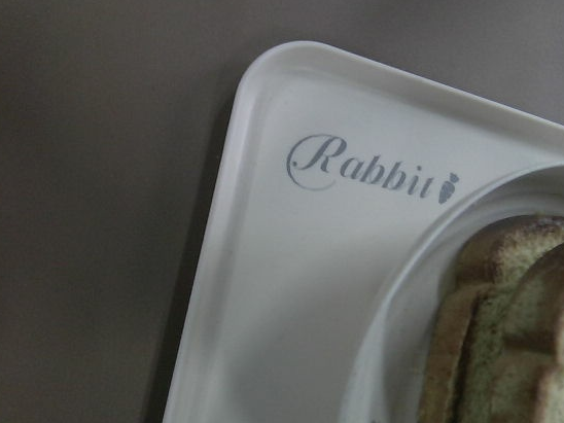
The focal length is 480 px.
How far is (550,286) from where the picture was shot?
137 mm

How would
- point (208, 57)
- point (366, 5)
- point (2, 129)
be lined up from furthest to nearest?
1. point (366, 5)
2. point (208, 57)
3. point (2, 129)

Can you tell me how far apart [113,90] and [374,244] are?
126mm

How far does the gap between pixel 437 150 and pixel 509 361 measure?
0.115m

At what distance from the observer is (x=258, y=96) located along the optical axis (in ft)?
0.679

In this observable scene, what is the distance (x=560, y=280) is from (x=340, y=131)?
0.366 ft

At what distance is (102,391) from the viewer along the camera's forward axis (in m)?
0.178

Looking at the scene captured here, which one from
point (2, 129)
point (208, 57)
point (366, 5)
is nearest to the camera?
point (2, 129)

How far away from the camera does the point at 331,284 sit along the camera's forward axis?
0.206 meters

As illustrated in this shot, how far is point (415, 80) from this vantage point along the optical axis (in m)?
0.222

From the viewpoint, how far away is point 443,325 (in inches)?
6.54

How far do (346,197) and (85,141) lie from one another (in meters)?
0.109

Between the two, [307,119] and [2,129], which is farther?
[307,119]

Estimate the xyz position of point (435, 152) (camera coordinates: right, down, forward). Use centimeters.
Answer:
(7.3, -2.8, 22.6)

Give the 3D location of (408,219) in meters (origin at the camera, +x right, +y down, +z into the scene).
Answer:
(0.058, 0.004, 0.219)

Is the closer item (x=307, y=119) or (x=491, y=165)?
(x=307, y=119)

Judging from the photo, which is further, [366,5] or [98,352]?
[366,5]

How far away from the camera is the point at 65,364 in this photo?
0.578 feet

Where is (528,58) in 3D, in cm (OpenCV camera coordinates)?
(12.7, -7.9, 24.3)

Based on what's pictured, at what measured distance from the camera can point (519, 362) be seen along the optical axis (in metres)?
0.136

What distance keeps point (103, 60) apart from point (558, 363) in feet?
0.615

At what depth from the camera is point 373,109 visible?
0.221 metres

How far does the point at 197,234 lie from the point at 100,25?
0.091 m
